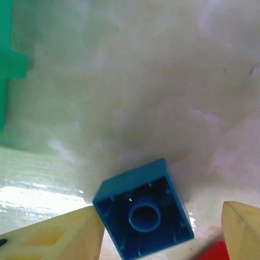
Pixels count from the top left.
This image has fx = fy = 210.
Q: how much do i slide the jaws over and up or down so they're lined up on the upside-down blue lego seen at [144, 217]
A: 0.8 cm to the left / 0.2 cm down
Q: How much distance separates the camera from the upside-down blue lego seen at [144, 217]?
A: ~9.4 cm
